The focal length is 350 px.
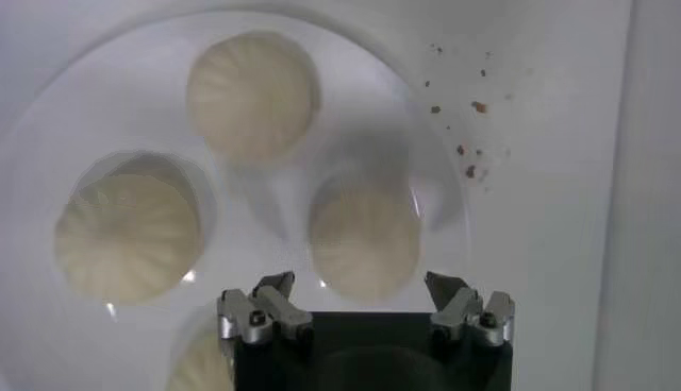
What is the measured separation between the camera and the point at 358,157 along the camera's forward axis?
265mm

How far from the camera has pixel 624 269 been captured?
0.311 metres

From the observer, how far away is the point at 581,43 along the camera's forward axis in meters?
0.307

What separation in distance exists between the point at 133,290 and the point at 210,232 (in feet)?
0.195

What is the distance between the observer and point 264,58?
237 mm

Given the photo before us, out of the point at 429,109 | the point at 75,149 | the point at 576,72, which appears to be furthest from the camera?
the point at 576,72

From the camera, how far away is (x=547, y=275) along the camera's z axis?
30.8cm

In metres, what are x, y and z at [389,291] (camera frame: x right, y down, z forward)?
(0.036, 0.075, 0.276)

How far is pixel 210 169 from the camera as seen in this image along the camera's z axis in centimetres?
24.4

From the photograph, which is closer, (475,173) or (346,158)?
(346,158)

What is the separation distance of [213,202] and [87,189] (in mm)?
76

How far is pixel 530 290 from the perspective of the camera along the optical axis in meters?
0.305

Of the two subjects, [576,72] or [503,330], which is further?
[576,72]

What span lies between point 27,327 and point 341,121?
24.3 cm

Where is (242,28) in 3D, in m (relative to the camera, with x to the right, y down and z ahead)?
(-0.068, -0.112, 0.229)

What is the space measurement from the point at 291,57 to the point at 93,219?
0.544 ft

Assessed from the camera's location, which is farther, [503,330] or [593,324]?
[593,324]

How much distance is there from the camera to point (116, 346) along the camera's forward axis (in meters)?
0.234

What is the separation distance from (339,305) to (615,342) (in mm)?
257

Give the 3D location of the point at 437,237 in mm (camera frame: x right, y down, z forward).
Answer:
(75, 33, 281)

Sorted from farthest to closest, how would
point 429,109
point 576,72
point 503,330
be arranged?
1. point 576,72
2. point 429,109
3. point 503,330

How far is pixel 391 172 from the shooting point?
271 mm

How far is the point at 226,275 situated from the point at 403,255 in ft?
0.444
